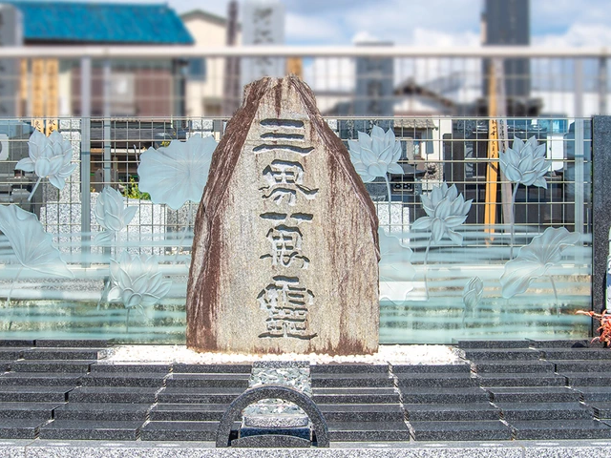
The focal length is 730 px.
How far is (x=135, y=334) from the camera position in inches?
290

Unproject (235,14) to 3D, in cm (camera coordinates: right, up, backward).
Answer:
(-94, 288, -979)

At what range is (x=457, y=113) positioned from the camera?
741cm

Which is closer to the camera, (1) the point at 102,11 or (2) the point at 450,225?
(2) the point at 450,225

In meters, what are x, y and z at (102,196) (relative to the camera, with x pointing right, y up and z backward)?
(-2.04, 0.33, -7.30)

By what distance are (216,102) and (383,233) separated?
2.10 m

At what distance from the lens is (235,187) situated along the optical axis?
249 inches

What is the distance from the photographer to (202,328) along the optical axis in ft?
21.0

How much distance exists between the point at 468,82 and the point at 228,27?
157 inches

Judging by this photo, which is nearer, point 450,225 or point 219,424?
point 219,424

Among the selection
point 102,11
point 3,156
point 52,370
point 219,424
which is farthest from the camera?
point 102,11

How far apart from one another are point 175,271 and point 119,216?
79 centimetres

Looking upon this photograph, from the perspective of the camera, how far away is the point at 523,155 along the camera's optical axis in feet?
24.4

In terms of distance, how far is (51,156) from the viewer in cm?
733

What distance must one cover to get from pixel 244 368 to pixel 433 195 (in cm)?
269

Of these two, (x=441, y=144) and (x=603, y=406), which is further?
(x=441, y=144)

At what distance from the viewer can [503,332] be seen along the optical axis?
750 cm

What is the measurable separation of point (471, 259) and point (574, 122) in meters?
1.73

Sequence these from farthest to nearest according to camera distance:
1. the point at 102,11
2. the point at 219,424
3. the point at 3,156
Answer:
1. the point at 102,11
2. the point at 3,156
3. the point at 219,424

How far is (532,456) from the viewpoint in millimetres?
4751

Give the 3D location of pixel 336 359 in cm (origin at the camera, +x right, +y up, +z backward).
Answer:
(26, -111, -626)

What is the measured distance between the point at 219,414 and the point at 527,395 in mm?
2388

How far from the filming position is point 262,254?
20.8 feet
